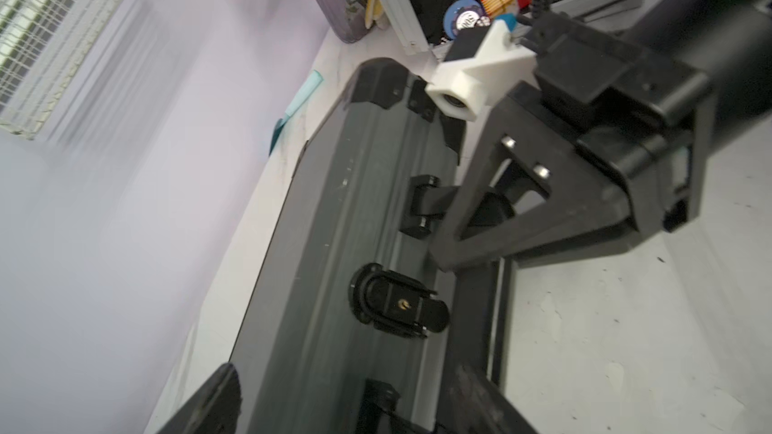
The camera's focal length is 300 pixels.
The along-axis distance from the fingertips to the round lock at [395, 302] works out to 0.068m.
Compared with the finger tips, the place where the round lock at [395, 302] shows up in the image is higher.
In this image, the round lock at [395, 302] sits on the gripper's right.
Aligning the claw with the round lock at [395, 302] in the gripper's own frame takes 0.023m to the right and 0.035m down.
